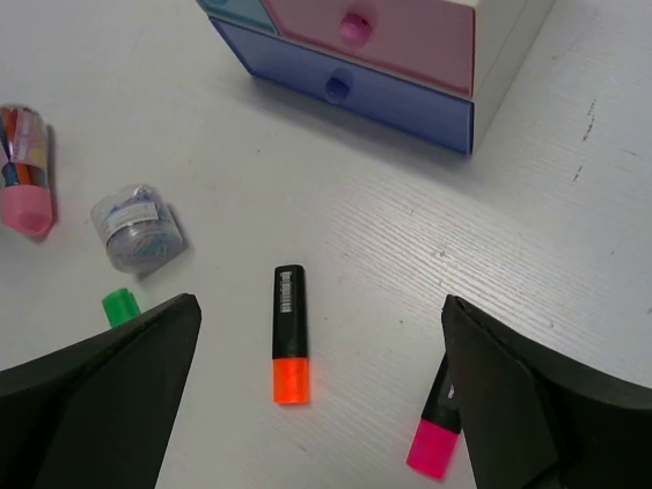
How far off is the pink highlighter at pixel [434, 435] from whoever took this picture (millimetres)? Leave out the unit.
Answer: 295
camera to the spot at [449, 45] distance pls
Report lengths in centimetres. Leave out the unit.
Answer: 23.9
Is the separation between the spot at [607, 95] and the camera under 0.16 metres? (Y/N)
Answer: N
